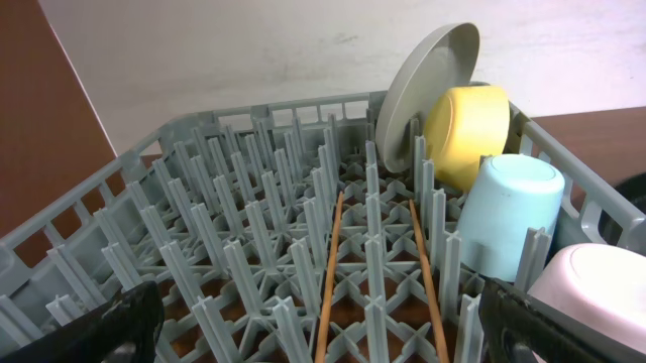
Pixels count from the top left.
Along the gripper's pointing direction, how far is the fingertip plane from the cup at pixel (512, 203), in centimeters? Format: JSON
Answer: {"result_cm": 13.4}
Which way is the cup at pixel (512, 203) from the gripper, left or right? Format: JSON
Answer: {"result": "right"}
